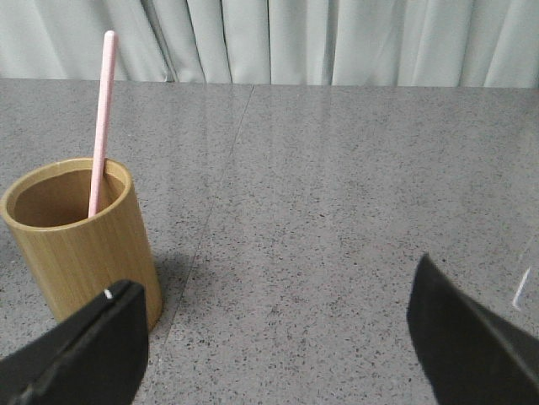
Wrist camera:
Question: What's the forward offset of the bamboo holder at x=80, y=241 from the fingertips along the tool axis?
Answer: 0.131 m

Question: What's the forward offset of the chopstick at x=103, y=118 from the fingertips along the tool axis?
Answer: 0.193 m

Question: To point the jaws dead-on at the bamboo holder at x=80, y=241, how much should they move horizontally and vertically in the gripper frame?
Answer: 0.119 m left and 0.047 m down

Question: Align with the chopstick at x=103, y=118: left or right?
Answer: left

